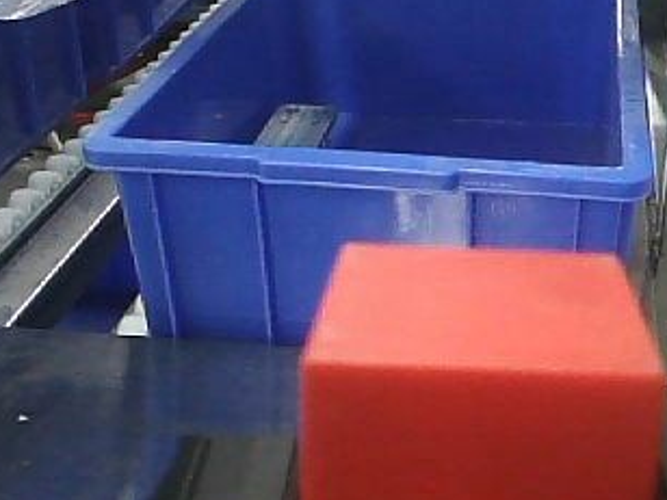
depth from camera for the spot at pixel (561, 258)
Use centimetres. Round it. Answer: approx. 12 centimetres
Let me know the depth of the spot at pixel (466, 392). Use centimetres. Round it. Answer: approx. 9 centimetres
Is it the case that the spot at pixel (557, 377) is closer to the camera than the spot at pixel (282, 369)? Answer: yep
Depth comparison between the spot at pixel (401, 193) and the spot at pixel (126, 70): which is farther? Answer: the spot at pixel (126, 70)
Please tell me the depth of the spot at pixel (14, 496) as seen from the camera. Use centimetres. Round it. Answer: approx. 57 centimetres
